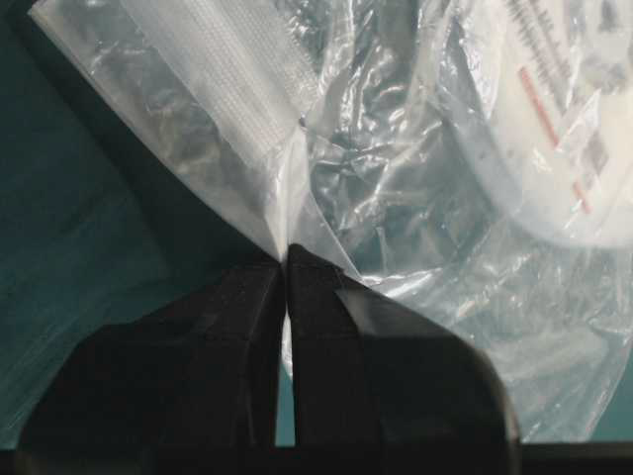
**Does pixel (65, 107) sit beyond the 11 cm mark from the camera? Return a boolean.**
True

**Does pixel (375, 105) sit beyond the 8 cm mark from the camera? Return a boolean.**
True

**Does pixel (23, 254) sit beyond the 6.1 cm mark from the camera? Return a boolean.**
True

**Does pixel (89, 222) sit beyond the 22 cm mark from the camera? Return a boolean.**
False

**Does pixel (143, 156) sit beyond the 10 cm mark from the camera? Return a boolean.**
True

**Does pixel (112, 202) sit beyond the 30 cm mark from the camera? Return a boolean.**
False

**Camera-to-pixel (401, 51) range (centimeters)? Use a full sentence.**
From the look of it, pixel (401, 51) is 17.7 cm from the camera.

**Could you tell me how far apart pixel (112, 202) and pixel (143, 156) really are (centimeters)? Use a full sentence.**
As the crow flies, pixel (112, 202) to pixel (143, 156) is 1.3 cm.

